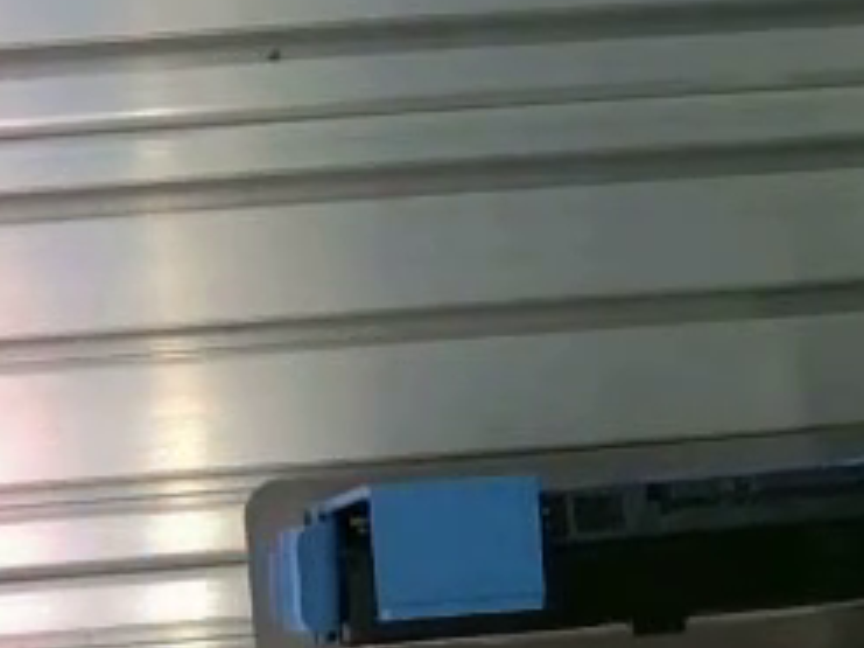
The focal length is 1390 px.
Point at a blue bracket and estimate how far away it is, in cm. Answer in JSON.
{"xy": [411, 562], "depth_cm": 21.4}
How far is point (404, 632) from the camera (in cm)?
21.7
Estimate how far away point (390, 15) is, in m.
0.381
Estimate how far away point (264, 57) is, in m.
0.383
